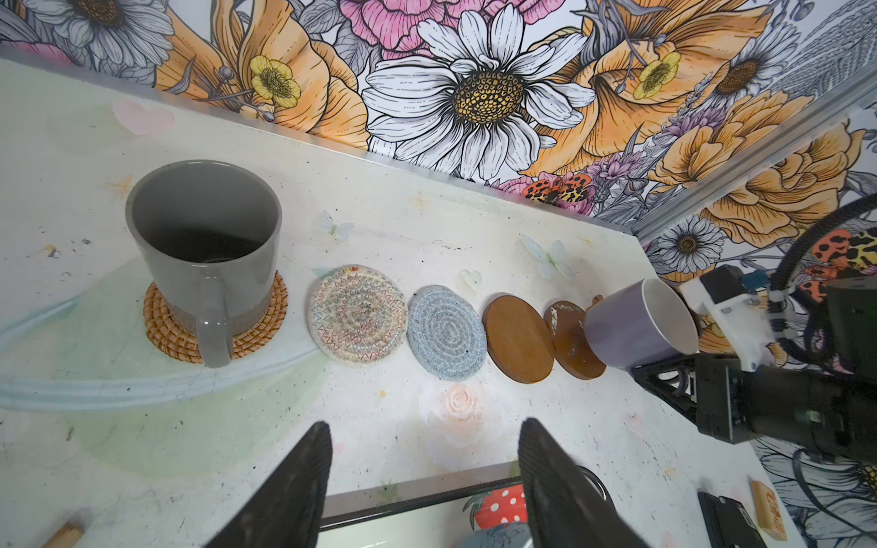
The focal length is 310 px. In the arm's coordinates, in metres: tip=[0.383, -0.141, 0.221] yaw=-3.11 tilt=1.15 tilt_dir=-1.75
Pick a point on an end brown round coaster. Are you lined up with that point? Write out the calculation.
End brown round coaster: at (519, 337)
Spot straight below the gripper: (314, 486)
Offset right in the image: about 0.226 m
Offset up in the image: about 0.152 m
Image right, in the arm's axes = (cos(yaw), sin(yaw)) = (cos(-3.11), sin(-3.11)) = (-1.000, -0.032)
Image up, in the arm's axes = (-sin(yaw), cos(yaw)) = (0.032, -1.000)
Move = offset right * image right + offset up * image up = 0.226 * (-1.000, -0.032) + 0.152 * (0.032, -1.000) = (-0.221, -0.159) m
Goal = tip + move = (0.383, -0.141) + (-0.221, -0.159) = (0.162, -0.300) m
Distance to move = sqrt((-0.221)^2 + (-0.159)^2) = 0.272 m
Lined up (within 0.02 m)? 0.272 >= 0.02, so no
